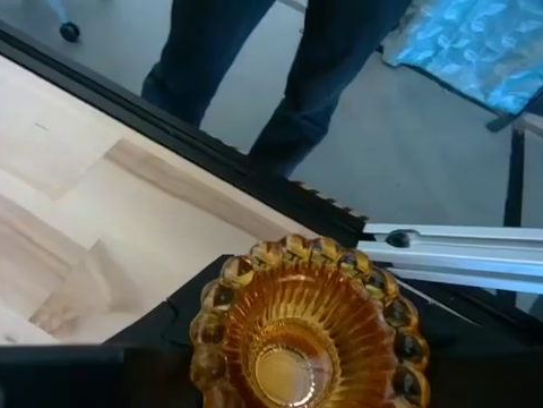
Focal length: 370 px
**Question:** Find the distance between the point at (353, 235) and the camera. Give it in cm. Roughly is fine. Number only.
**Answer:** 18

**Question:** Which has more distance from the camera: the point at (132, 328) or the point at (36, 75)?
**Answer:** point at (36, 75)

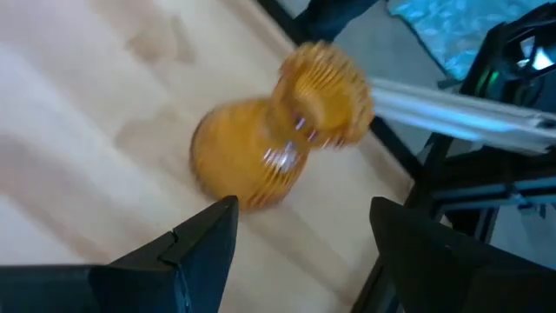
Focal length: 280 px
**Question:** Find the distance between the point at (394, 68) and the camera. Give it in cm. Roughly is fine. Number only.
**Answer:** 152

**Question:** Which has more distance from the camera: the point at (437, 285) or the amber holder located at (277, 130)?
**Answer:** amber holder located at (277, 130)

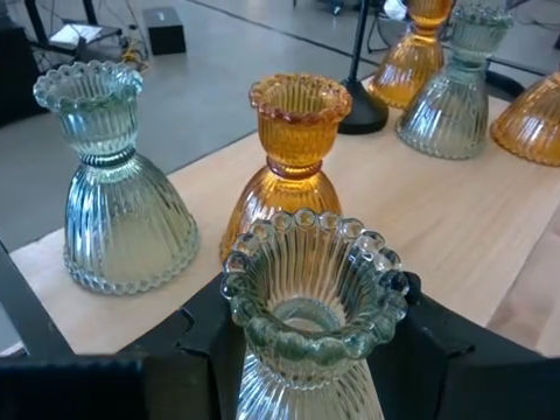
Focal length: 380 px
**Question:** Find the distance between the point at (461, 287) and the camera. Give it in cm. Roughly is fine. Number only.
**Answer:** 19

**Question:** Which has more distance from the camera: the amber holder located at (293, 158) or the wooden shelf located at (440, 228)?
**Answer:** wooden shelf

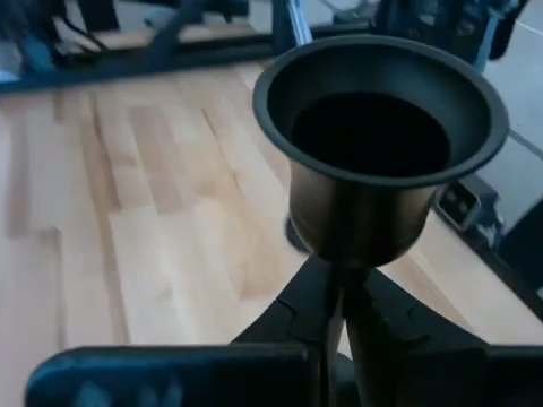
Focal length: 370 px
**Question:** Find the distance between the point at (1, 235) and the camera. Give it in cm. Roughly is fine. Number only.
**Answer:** 35

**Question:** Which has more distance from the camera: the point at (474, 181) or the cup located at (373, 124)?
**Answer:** point at (474, 181)

